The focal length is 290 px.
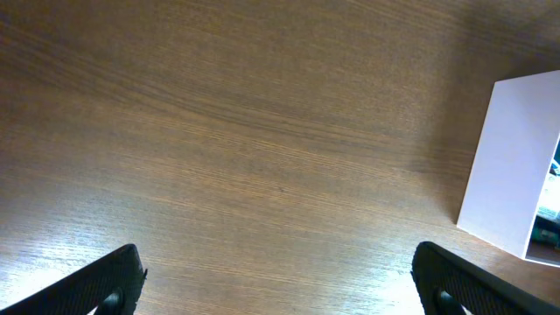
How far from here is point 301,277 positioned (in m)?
0.358

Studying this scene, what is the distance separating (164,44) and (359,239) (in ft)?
1.071

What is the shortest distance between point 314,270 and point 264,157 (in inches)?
6.17

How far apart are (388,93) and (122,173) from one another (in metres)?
0.328

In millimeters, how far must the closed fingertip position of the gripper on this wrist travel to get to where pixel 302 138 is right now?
251

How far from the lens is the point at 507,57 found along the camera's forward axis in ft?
1.148

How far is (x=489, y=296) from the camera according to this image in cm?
6.3

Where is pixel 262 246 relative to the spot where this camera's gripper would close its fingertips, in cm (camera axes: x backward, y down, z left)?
(-25.4, 7.4, 2.2)

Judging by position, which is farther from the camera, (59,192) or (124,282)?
(59,192)

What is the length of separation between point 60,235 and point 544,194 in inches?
23.51

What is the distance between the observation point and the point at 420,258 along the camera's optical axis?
0.302ft

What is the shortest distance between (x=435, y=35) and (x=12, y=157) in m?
0.506

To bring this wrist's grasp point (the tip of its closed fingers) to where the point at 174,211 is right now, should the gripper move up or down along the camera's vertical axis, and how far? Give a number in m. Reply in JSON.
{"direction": "down", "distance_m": 0.029}

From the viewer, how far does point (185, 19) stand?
0.313 meters

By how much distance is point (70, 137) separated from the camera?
1.035ft

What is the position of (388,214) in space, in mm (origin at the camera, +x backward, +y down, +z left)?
(-359, 71, -135)

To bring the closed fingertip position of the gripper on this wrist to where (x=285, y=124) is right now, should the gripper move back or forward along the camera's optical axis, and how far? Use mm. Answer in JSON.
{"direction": "forward", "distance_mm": 240}

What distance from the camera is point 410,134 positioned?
1.148ft

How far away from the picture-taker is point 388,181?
354 millimetres

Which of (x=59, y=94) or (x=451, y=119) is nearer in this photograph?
(x=59, y=94)

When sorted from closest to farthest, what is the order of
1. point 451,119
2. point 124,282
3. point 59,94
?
point 124,282, point 59,94, point 451,119

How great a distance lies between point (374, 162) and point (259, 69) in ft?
0.580

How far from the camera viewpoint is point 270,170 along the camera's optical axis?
340 millimetres

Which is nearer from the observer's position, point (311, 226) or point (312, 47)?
point (312, 47)

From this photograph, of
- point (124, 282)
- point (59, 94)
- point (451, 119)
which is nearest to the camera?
point (124, 282)

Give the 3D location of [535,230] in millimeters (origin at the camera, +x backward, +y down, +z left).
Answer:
(-373, 96, -336)

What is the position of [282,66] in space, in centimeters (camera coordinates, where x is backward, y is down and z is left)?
(-32.8, -10.5, 0.0)
